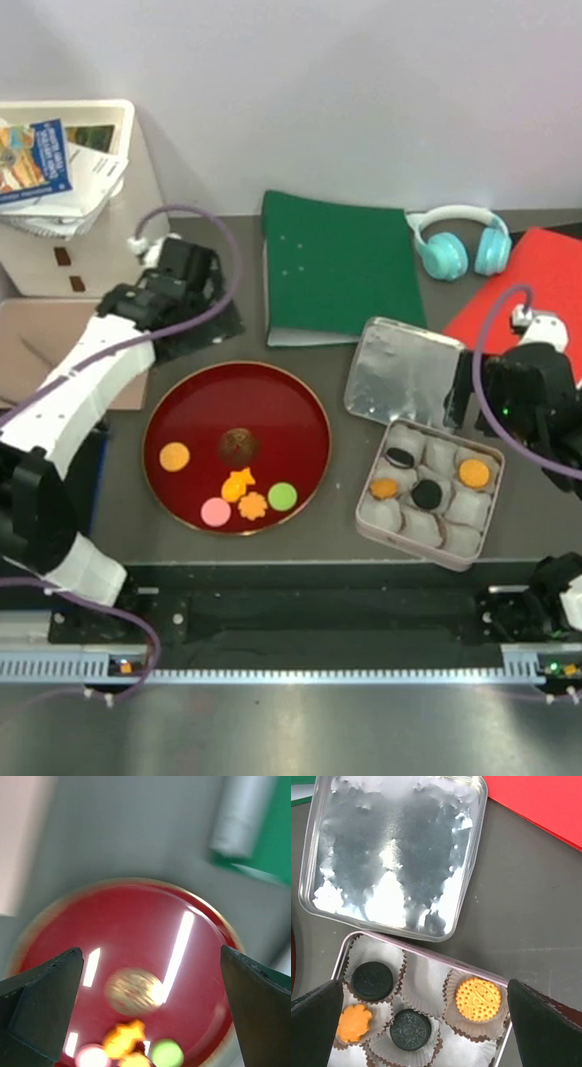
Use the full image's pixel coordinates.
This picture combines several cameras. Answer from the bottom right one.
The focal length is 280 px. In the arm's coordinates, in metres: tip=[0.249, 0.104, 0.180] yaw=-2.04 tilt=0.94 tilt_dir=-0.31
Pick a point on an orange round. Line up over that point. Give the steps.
Orange round: pixel (478, 998)
Where the gripper would land: (453, 973)
Error right in the image ≈ 0.024 m
Error up in the image ≈ -0.027 m
Image right, in the arm's axes = (cos(yaw), sin(yaw)) = (cos(-2.04), sin(-2.04)) = (-0.452, -0.892)
Image up, in the arm's axes = (-sin(yaw), cos(yaw)) = (0.892, -0.452)
Move = error right · image right + error up · image up = 0.024 · (-0.452, -0.892) + (-0.027) · (0.892, -0.452) = (-0.035, -0.009) m
Target = tip + move = (0.249, 0.104) + (-0.035, -0.009) = (0.214, 0.095) m
Length of the move = √((-0.035)² + (-0.009)²) = 0.036 m
Already lined up (within 0.02 m)? 0.036 ≥ 0.02, so no
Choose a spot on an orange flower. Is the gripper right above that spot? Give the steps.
Orange flower: pixel (354, 1023)
Where the gripper would land: (453, 973)
Error right in the image ≈ -0.112 m
Error up in the image ≈ -0.058 m
Image right, in the arm's axes = (cos(yaw), sin(yaw)) = (cos(-2.04), sin(-2.04)) = (-0.452, -0.892)
Image up, in the arm's axes = (-sin(yaw), cos(yaw)) = (0.892, -0.452)
Move = error right · image right + error up · image up = -0.112 · (-0.452, -0.892) + (-0.058) · (0.892, -0.452) = (-0.001, 0.126) m
Target = tip + move = (0.249, 0.104) + (-0.001, 0.126) = (0.248, 0.230) m
Length of the move = √((-0.001)² + 0.126²) = 0.126 m
Lined up (within 0.02 m)? 0.126 ≥ 0.02, so no
